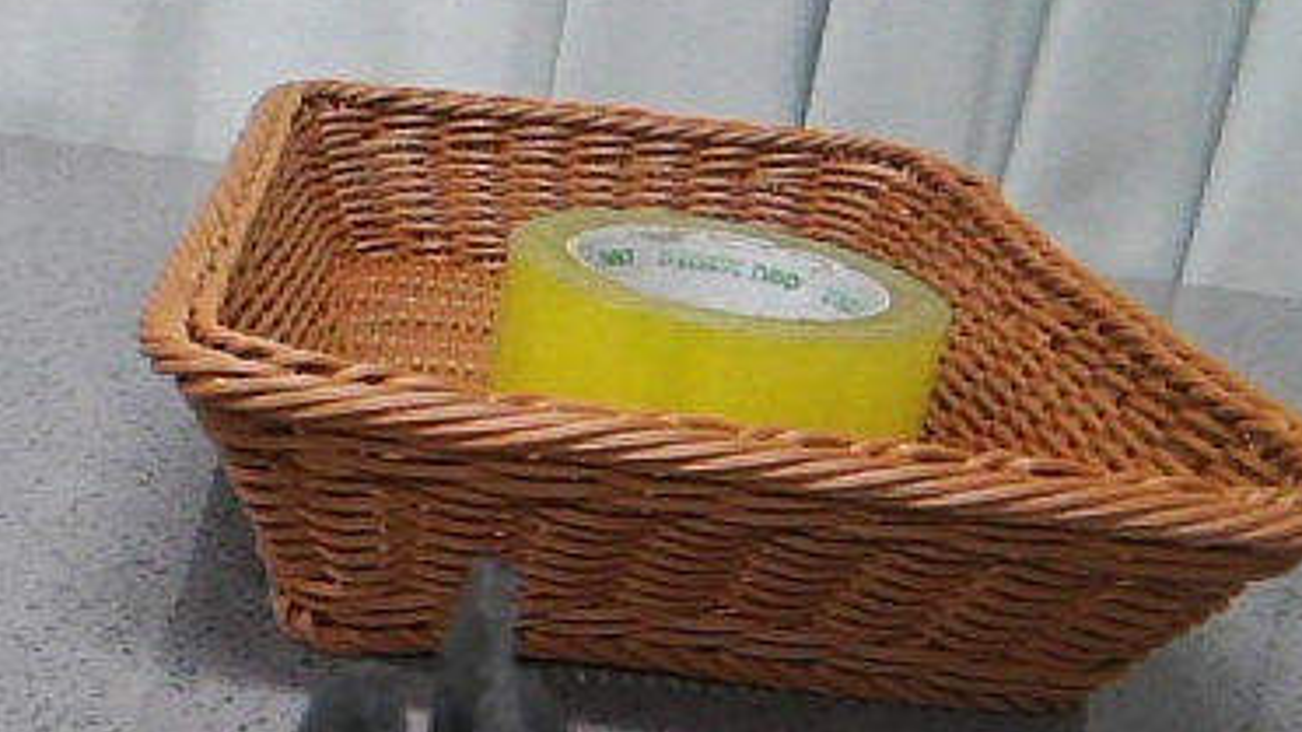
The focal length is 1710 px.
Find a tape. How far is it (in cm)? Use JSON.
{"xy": [659, 309], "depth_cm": 38.9}
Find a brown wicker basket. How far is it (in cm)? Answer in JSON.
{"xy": [1093, 485], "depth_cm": 30.9}
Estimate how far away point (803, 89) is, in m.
0.773
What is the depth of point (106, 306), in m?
0.554
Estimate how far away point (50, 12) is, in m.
0.758
